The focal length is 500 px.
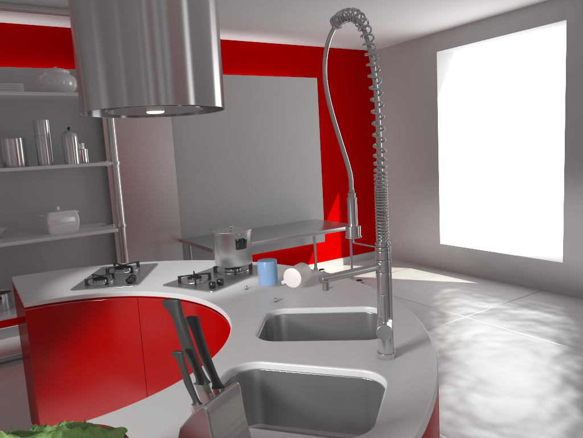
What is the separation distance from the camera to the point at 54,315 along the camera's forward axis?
215 centimetres

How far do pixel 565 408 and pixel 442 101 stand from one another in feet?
12.1

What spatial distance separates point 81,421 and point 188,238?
8.45 ft

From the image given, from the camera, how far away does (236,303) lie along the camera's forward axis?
1.92 metres

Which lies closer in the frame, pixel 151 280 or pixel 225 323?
pixel 225 323

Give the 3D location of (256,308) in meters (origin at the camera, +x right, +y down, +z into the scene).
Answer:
(-0.13, 0.32, 1.84)

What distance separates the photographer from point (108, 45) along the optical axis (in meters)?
2.00

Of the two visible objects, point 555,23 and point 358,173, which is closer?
point 555,23

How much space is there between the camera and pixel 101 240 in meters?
4.38

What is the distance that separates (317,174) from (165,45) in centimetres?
366

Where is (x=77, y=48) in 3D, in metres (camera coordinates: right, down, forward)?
(-0.89, -0.71, 2.10)

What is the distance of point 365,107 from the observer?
6.26 m

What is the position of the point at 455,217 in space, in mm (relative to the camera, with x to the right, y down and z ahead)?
(1899, -23, 5836)

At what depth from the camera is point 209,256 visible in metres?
4.94

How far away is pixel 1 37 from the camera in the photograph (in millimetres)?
4110

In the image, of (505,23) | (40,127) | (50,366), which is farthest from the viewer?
(505,23)

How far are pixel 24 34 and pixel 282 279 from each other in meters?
3.44

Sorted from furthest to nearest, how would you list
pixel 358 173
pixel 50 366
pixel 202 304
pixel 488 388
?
pixel 358 173, pixel 488 388, pixel 50 366, pixel 202 304

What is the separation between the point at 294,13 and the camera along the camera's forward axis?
433 cm

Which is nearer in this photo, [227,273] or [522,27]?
[227,273]

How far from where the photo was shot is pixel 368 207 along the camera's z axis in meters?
6.42

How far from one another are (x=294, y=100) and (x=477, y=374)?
131 inches

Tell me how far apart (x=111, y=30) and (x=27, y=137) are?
2.45 metres
